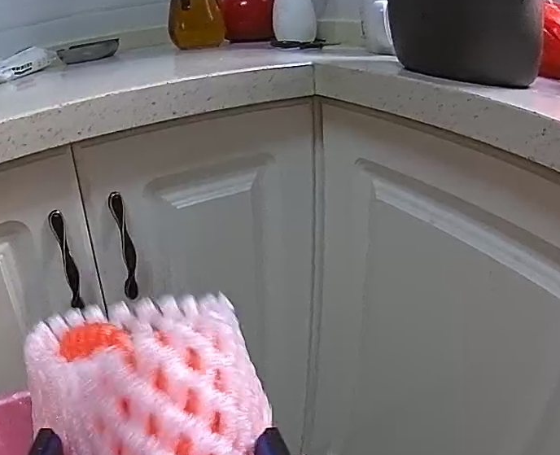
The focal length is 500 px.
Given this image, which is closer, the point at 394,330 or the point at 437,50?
the point at 437,50

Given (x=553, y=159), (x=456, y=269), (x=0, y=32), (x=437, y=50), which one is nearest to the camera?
(x=553, y=159)

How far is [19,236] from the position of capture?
45.8 centimetres

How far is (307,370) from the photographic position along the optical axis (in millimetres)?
790

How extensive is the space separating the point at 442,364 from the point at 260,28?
63.4 centimetres

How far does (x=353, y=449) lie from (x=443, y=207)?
0.46 metres

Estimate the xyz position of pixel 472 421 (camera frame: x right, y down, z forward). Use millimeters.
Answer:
(231, 205, 516)

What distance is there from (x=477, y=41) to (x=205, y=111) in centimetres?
28.3

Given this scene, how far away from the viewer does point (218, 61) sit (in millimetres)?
604

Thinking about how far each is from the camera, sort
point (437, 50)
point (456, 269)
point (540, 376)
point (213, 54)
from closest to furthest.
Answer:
point (540, 376), point (437, 50), point (456, 269), point (213, 54)

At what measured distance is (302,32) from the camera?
0.81 m

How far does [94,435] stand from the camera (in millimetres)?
113

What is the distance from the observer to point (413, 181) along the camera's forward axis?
52.8 cm

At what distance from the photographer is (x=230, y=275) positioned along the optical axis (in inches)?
25.01

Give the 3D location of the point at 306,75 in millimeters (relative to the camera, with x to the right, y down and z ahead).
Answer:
(36, -174, 560)

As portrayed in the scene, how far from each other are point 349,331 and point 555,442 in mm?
344

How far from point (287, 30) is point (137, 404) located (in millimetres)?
790

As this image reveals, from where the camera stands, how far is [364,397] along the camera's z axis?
27.74 inches

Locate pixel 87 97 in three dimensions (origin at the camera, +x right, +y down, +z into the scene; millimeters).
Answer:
(-173, -128, 439)

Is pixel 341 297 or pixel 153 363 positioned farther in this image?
pixel 341 297

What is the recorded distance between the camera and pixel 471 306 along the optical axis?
1.608 feet

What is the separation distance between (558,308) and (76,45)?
89.2 cm
